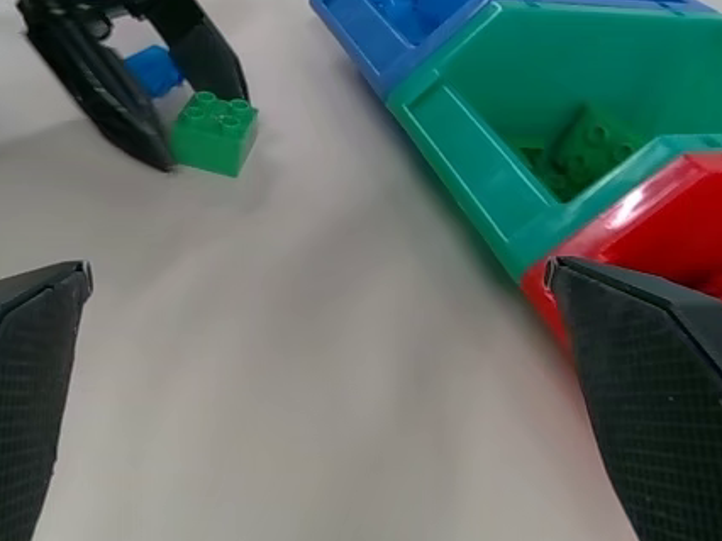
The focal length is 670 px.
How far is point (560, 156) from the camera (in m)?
0.32
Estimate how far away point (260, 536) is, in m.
0.17
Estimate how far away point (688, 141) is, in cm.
21.2
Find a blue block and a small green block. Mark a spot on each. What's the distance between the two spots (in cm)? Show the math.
Blue block: at (155, 68), depth ≈ 32.4 cm
Small green block: at (216, 131), depth ≈ 28.3 cm
Difference in the image plane ≈ 5.0 cm
Depth difference = 32.4 - 28.3 = 4.1 cm
Total distance = √(difference in the image plane² + depth difference²) = √(5.0² + 4.1²) = 6.5 cm
